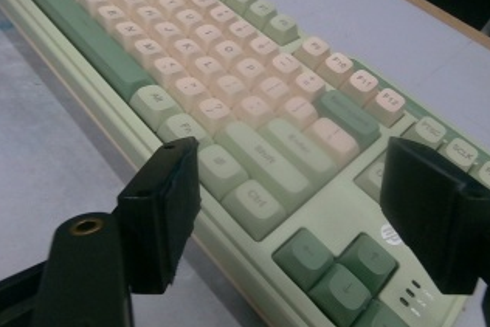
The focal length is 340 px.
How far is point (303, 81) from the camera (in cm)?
18.9
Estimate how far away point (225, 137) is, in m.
0.157
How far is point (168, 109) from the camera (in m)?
0.159
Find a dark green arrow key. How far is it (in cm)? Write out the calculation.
Position in the image: (338, 271)
Edge pixels: (327, 310), (358, 279)
Span in pixels = sqrt((358 - 327)**2 + (310 - 279)**2) = 44 px
Actual span ~ 1.6 cm
Distance = focal length * actual span / span in pixels = 340 * 1.6 / 44 = 12.4 cm
